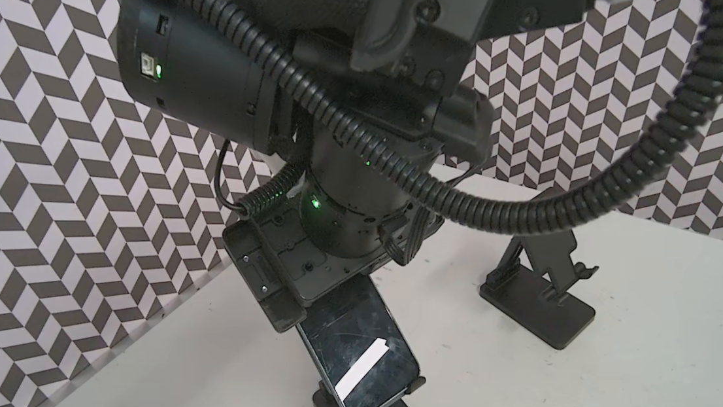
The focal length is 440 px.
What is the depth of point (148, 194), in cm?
51.5
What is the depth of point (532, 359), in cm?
44.8
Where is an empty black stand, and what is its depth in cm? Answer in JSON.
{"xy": [538, 286], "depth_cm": 51.4}
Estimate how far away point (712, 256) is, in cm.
52.8
